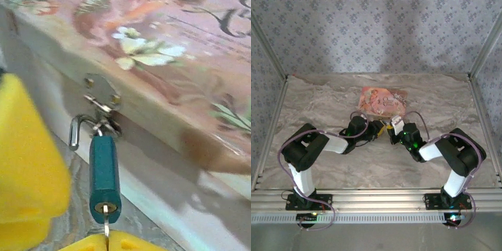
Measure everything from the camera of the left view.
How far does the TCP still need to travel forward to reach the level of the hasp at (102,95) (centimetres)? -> 5.3 cm
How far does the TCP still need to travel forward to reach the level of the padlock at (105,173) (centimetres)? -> 1.8 cm
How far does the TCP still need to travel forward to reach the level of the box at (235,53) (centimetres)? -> 5.6 cm
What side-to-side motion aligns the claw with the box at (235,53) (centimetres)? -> right 5.5 cm
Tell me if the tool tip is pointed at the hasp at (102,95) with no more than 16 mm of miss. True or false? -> false
